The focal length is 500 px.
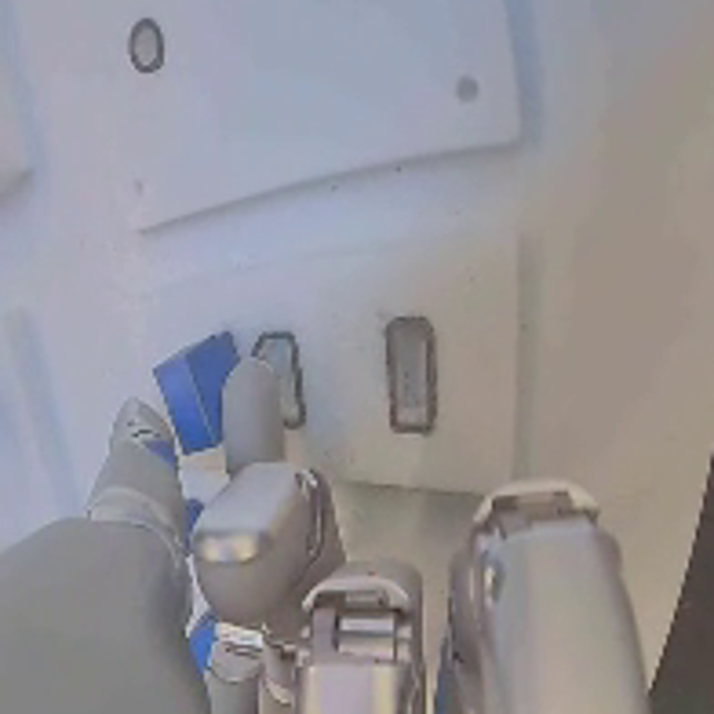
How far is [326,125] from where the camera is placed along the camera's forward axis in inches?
4.67

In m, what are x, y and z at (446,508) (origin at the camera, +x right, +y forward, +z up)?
(0.025, 0.136, -0.032)

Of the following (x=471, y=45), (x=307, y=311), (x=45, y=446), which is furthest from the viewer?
(x=45, y=446)

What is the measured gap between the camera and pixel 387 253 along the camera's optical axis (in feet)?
0.404

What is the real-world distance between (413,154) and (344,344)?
4.1 centimetres

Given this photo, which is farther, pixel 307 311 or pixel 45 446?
pixel 45 446

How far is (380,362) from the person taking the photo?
0.129 metres

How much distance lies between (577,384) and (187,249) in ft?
0.360

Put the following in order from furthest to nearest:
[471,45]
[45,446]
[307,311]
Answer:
[45,446]
[307,311]
[471,45]

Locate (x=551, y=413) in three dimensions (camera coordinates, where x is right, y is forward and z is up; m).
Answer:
(0.049, 0.124, -0.009)

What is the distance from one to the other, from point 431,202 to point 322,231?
29 mm

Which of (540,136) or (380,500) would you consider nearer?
(540,136)

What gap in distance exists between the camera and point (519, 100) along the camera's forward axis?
0.113m

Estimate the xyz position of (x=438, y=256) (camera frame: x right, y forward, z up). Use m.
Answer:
(0.019, 0.120, 0.019)

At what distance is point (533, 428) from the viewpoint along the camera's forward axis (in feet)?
0.413

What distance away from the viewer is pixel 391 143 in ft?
0.379

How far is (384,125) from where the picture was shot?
115 millimetres

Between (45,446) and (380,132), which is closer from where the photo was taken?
(380,132)

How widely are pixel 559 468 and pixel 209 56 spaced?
120mm

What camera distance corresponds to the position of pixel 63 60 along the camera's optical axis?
5.38 inches

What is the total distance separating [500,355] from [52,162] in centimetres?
15.1

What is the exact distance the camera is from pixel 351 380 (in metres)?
0.133

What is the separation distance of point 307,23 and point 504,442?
0.297ft
